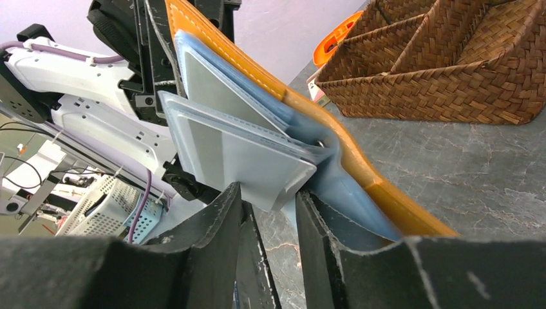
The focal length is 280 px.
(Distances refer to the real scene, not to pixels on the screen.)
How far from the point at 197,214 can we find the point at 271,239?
33.1cm

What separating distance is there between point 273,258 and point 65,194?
1.273 meters

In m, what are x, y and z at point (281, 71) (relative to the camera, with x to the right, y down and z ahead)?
(0.027, -0.241, 0.796)

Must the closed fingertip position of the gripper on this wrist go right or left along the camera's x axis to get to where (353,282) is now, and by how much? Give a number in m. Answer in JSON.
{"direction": "right", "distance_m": 0.017}

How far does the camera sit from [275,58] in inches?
30.66

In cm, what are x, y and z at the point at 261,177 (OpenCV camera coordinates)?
(-0.4, 1.0, 12.6)

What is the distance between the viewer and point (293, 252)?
361 mm

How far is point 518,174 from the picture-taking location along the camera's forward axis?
0.746 ft

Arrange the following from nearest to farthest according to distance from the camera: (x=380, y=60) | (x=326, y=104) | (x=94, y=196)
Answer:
(x=380, y=60)
(x=326, y=104)
(x=94, y=196)

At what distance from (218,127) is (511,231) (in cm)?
23.7

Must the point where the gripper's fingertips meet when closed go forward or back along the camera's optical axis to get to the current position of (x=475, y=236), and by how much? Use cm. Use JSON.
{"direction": "forward", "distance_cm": 7.4}

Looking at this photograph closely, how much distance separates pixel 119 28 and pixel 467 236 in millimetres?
360

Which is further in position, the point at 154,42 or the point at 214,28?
the point at 154,42

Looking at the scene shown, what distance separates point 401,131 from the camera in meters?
0.350

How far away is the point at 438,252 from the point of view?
3.3 centimetres

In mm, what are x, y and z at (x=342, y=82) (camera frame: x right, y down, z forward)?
(95, -98, 372)

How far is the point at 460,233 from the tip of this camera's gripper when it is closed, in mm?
189

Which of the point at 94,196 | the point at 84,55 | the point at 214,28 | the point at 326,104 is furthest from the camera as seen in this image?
the point at 94,196

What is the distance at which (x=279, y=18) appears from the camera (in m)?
0.739

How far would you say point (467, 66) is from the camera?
230 millimetres

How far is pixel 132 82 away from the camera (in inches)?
12.99

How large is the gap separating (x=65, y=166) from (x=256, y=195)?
825mm

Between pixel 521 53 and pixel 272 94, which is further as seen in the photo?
pixel 521 53

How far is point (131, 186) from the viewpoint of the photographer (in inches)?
32.62

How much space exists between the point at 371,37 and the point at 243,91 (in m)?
0.371

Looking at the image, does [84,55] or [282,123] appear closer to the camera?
[282,123]

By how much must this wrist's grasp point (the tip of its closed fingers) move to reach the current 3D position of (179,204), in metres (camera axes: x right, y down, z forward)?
(-0.261, 0.124, 0.647)
